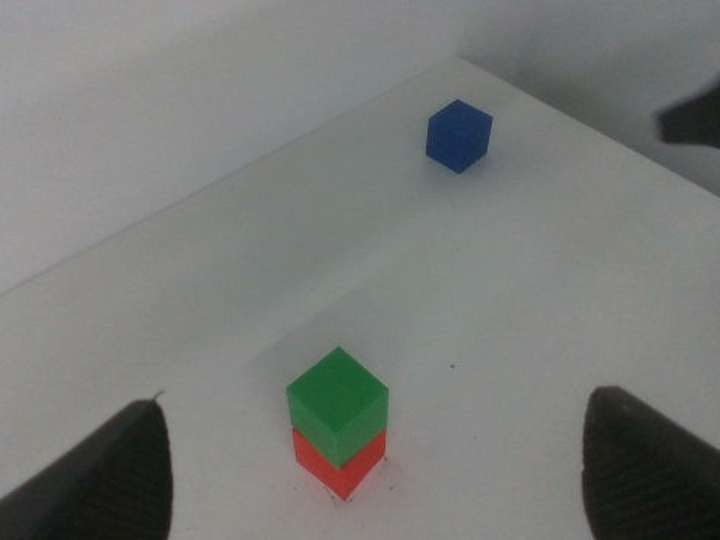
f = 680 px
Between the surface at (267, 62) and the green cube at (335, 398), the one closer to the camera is the green cube at (335, 398).
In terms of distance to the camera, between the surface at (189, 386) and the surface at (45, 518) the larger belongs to the surface at (189, 386).
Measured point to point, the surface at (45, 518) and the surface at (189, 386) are 21in apart.
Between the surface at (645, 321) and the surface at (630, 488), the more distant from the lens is the surface at (645, 321).
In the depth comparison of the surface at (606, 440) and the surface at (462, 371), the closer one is the surface at (606, 440).
